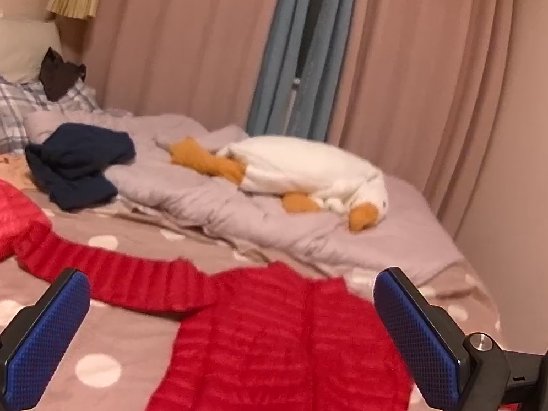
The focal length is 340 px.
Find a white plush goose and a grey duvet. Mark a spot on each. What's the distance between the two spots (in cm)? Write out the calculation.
White plush goose: at (308, 174), depth ≈ 105.5 cm
Grey duvet: at (236, 213), depth ≈ 90.0 cm
Difference across the image ≈ 24.9 cm
Depth difference = 105.5 - 90.0 = 15.5 cm
Straight-line distance = √(difference across the image² + depth difference²) = √(24.9² + 15.5²) = 29.3 cm
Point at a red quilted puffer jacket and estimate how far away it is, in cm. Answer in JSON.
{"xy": [280, 379], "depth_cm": 43.6}
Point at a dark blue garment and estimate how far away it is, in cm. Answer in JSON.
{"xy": [76, 163], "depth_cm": 92.9}
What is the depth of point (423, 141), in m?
1.535
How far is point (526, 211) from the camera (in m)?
1.050
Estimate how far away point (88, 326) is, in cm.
49.9
